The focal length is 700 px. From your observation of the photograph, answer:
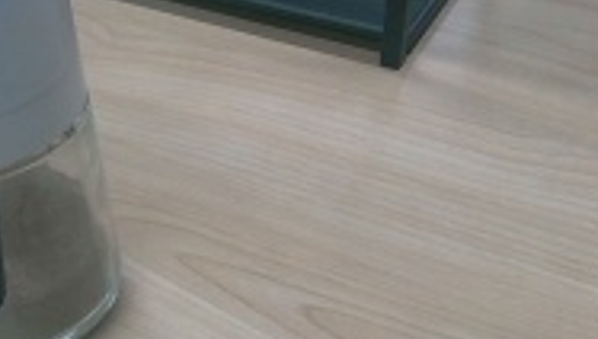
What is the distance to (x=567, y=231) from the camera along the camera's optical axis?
27.1cm

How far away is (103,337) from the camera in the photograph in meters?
0.23

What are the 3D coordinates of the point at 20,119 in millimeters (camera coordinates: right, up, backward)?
(-64, 11, -155)

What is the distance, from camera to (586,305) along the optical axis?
0.24 meters

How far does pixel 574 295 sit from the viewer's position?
24.7 cm

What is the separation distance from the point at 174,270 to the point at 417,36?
19.3cm

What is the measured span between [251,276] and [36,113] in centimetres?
11.4

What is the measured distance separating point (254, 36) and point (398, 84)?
8.8cm

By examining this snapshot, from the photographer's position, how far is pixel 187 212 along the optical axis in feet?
0.90

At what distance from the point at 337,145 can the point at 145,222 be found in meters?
0.09

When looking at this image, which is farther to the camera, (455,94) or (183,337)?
(455,94)

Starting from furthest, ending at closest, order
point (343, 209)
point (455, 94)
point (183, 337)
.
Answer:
point (455, 94) → point (343, 209) → point (183, 337)

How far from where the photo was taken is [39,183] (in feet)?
0.56

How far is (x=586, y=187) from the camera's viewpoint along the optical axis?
0.950 ft

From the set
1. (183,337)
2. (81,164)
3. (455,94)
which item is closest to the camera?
(81,164)

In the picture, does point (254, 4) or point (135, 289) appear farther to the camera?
point (254, 4)

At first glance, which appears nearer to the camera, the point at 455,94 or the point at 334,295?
the point at 334,295

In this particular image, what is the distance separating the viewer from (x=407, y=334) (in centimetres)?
23.3

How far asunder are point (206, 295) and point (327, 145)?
9.5cm

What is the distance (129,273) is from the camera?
24.9cm

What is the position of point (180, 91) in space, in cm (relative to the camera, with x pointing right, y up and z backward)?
(-5.9, 3.9, -34.2)

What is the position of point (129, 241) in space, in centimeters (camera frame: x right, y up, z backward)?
(-6.5, -2.7, -26.1)
